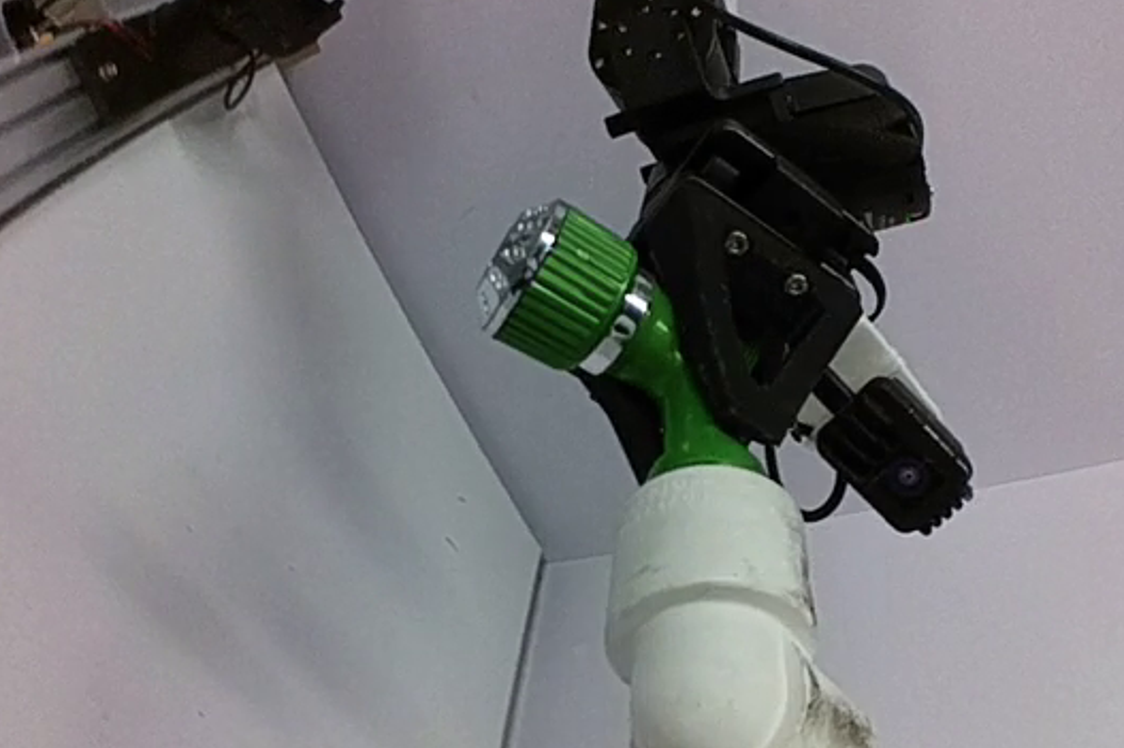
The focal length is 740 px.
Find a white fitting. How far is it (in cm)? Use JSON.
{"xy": [747, 738], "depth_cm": 9.7}
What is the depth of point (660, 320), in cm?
17.5
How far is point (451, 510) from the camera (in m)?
0.803
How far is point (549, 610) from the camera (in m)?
0.983
